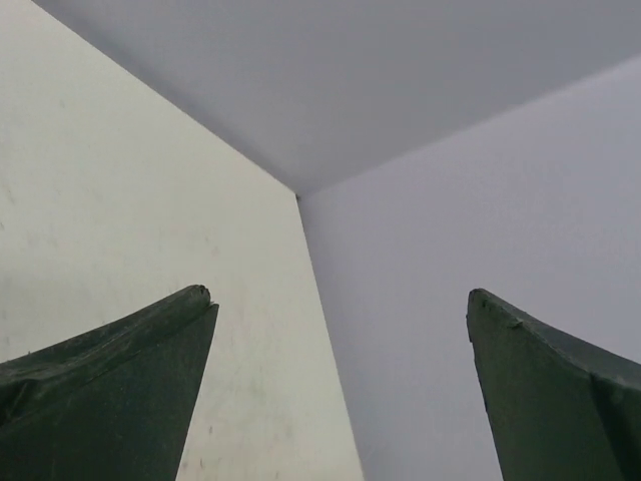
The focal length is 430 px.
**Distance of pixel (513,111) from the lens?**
0.707 m

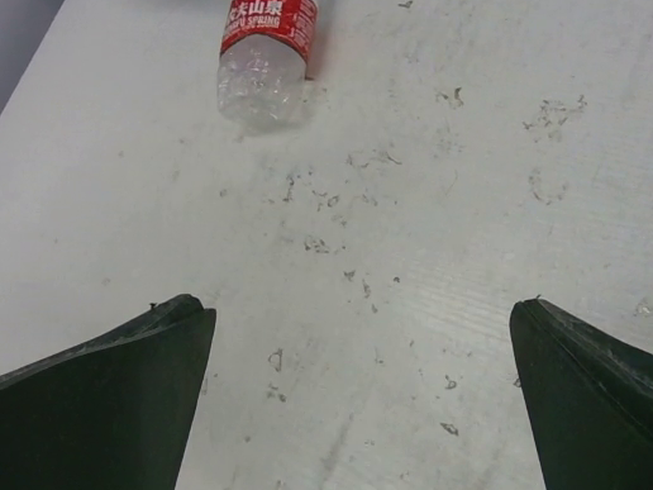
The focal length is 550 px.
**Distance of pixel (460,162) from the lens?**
0.340 m

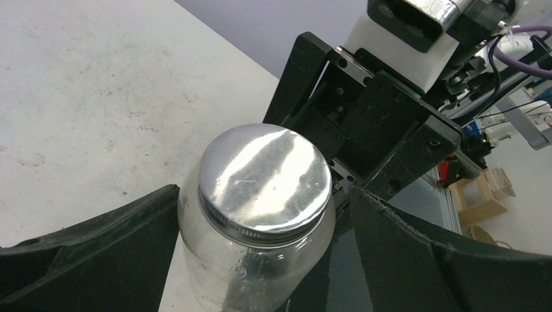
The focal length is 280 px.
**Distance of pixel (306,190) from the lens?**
0.106 m

